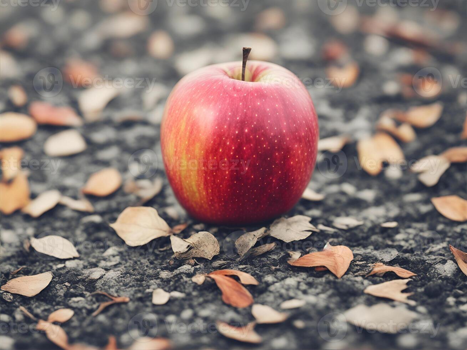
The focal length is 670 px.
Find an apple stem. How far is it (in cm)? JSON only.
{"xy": [244, 61], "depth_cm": 31.2}
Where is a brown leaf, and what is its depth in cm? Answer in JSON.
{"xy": [140, 225], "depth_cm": 32.4}
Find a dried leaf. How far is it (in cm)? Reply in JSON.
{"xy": [380, 318], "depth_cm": 27.0}
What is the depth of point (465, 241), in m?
0.320
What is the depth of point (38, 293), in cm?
29.2
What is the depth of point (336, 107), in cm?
42.9
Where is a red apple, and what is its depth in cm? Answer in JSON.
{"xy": [239, 141], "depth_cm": 29.5}
